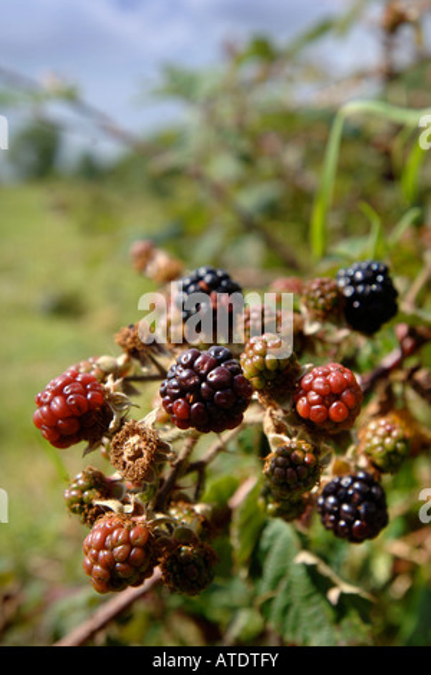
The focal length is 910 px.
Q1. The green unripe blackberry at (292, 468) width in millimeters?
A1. about 13 millimetres

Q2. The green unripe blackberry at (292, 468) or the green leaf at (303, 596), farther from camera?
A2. the green leaf

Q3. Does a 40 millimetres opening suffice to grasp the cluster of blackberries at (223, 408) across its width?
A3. no

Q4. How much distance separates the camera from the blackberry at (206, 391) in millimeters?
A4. about 179 millimetres

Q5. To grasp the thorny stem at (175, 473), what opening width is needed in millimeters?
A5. about 2 millimetres

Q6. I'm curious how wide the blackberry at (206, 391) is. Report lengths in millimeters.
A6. about 18 millimetres

